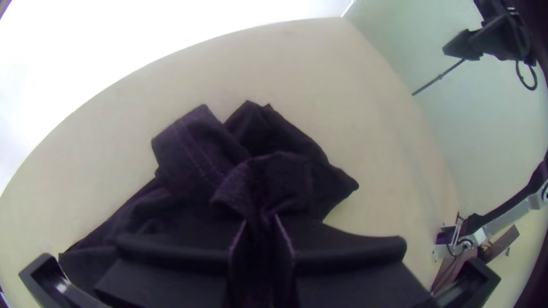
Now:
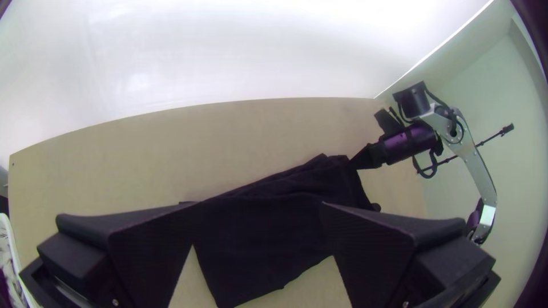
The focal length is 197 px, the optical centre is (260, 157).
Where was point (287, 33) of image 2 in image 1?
out of view
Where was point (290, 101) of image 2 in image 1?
[190, 50]
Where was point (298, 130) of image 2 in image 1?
[206, 84]
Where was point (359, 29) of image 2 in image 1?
out of view
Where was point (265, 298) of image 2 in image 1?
out of view
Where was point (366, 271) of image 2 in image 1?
on the gripper
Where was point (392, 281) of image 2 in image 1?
on the gripper
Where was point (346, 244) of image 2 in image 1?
on the gripper
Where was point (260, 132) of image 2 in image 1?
[145, 110]
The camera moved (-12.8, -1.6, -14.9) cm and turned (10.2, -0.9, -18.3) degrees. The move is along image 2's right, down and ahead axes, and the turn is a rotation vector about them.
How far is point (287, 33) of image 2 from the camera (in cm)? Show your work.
Same point in image 1: out of view, so can't triangulate
Depth: about 39.0 cm
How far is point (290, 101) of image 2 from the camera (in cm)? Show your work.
Same point in image 1: (190, 50)
Lens distortion: too large to triangulate
Depth: about 45.0 cm
